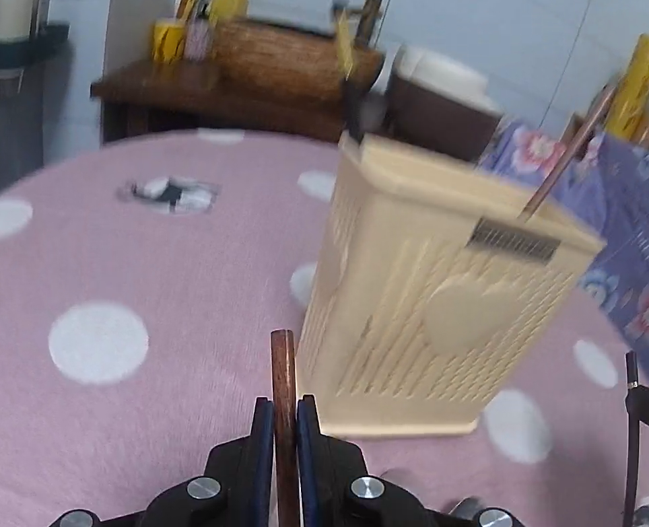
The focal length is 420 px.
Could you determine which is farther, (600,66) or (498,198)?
(600,66)

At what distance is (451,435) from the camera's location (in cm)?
26.2

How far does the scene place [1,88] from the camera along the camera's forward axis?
0.548 meters

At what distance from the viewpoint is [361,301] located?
180mm

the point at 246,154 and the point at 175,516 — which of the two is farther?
the point at 246,154

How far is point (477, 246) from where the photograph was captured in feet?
0.566

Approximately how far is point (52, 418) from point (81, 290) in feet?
0.367

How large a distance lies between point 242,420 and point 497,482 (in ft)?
0.593

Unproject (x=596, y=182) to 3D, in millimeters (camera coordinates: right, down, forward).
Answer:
(755, -241, 949)

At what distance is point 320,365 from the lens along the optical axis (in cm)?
20.6

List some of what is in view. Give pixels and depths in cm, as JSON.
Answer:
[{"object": "blurred basket", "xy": [439, 310], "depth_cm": 18.9}, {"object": "brown chopstick", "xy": [285, 377], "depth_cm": 11.7}, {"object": "table", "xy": [83, 425], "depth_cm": 19.2}]

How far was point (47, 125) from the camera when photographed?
0.789 m

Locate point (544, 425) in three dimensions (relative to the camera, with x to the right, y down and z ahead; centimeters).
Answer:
(19.0, 13.0, 29.4)

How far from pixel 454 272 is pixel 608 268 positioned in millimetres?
963

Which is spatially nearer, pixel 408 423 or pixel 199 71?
pixel 408 423

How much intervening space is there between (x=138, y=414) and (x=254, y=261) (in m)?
0.176

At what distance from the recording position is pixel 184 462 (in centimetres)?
19.7

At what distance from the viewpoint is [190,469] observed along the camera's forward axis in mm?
195
